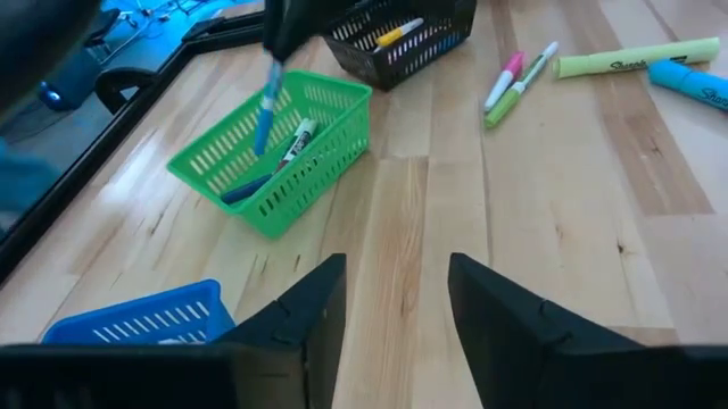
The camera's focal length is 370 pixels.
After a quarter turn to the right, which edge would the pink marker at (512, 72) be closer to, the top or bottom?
bottom
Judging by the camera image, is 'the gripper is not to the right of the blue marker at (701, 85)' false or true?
true
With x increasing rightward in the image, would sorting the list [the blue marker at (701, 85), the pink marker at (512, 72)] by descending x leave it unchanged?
yes
